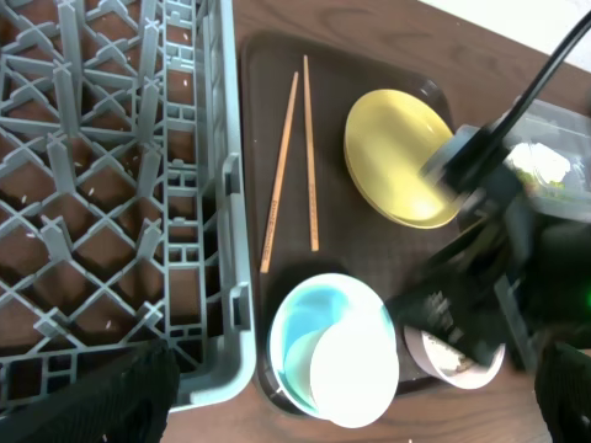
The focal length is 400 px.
### Could you work out how far sideways the hand needs to shift to line up with the light blue bowl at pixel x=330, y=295, in inches? Count right as positive.
-0.8

### Could you work out how far sideways the hand needs to shift to line up with the grey dish rack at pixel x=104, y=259, in inches? Use signs: + is right.
-7.6

### Tell me how much farther the gripper must advance to line up with the grey dish rack. Use inches.
7.6

### How far is it, along the gripper's heading, from the fingertips to the light blue bowl, in inches?
9.2

